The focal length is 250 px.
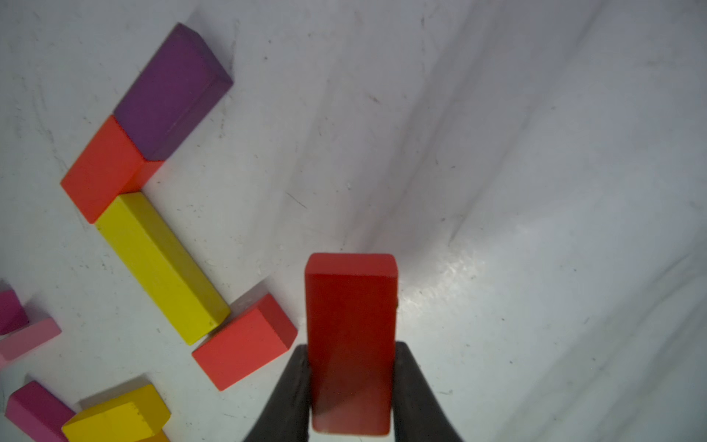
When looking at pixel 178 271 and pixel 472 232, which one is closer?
pixel 472 232

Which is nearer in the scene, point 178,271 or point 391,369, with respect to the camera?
point 391,369

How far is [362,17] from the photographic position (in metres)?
0.113

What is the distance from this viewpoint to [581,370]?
0.418ft

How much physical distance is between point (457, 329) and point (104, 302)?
9.48 inches

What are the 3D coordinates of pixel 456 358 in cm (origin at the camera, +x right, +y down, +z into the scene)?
(6.0, 7.4, 13.9)

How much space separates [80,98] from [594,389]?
1.066 feet

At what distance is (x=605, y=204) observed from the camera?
0.362ft

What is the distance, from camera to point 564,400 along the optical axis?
5.21 inches

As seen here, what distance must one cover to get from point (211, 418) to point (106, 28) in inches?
9.57

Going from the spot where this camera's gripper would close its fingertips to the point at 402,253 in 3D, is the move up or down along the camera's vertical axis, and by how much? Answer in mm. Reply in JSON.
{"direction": "up", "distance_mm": 32}

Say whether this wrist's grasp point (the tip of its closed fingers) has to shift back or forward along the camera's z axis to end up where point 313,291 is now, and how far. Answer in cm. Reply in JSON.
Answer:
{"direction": "back", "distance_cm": 1.7}

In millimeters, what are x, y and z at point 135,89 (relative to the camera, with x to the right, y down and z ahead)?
(-107, -59, 124)

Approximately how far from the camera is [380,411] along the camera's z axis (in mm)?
86

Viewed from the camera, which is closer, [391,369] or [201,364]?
[391,369]

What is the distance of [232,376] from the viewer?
151mm

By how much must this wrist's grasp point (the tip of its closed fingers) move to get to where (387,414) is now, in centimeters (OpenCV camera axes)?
(1.3, 1.4, -0.9)

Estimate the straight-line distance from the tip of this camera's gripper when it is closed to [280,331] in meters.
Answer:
0.062

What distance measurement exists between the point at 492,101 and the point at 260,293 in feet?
0.513

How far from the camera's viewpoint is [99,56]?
5.52 inches

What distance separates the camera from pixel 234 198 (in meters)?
0.143

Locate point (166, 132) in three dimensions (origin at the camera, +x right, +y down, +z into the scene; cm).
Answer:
(-9.3, -4.0, 12.6)

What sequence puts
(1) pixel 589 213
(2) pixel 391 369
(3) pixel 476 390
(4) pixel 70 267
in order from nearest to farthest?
(2) pixel 391 369 → (1) pixel 589 213 → (3) pixel 476 390 → (4) pixel 70 267

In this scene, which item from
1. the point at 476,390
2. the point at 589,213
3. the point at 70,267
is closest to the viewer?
the point at 589,213

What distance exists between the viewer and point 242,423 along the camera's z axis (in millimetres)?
179

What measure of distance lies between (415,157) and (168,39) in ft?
0.417
